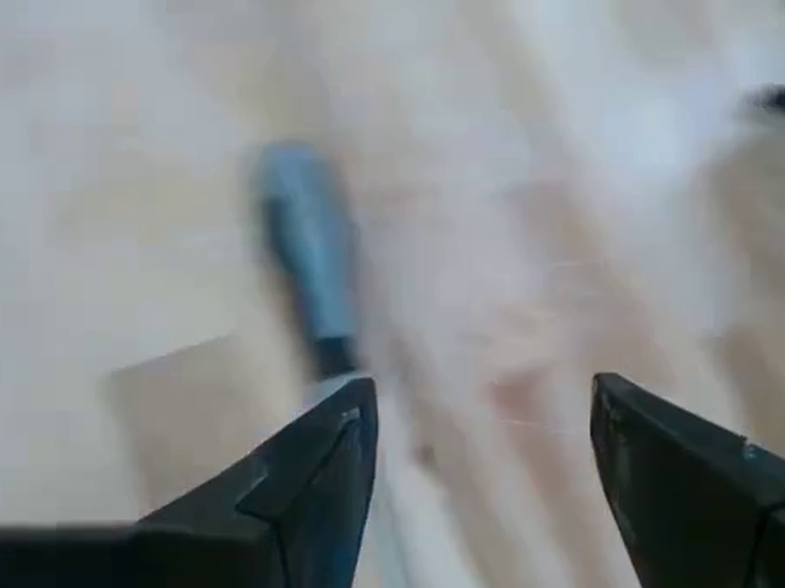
> left or right to line up w/ the black-and-blue screwdriver handle at pixel 300,207?
left
> How far forward of the tool tip is the black-and-blue screwdriver handle at pixel 300,207, along the tool axis?
12.2 cm
> up or down, gripper frame, gripper line to the black-and-blue screwdriver handle at pixel 300,207, how far
up: 1.4 cm
